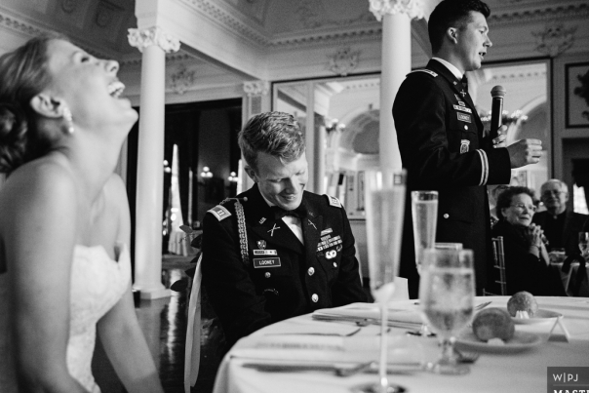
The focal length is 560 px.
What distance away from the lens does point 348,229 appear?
213cm

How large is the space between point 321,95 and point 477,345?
1112 cm

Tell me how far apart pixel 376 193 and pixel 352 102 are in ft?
44.1

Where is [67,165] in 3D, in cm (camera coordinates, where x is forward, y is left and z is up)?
(107, 44, 6)

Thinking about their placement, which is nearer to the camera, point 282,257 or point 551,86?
point 282,257

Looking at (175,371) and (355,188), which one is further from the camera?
(355,188)

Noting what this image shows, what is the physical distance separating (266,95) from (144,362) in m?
9.50

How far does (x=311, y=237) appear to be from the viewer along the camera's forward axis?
75.1 inches

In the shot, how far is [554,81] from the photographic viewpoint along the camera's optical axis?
340 inches

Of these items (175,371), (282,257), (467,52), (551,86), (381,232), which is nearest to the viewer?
(381,232)

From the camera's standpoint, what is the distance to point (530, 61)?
875 centimetres

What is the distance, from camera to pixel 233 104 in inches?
441

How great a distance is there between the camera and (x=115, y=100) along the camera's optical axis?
1.17 meters

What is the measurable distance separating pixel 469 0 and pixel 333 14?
816cm

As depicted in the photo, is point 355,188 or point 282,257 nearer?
point 282,257

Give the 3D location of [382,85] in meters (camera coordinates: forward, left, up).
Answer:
(6.43, -1.01, 1.27)

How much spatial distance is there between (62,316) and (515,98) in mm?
12938

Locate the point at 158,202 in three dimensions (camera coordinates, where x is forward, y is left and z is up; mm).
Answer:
(7803, 1907, -82)

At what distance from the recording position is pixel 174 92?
38.3 ft

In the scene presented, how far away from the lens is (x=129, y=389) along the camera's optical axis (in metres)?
1.36

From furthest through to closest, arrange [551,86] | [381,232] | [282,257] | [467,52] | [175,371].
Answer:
[551,86], [175,371], [467,52], [282,257], [381,232]

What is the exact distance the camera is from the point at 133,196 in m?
12.2

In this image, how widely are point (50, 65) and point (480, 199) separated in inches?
71.6
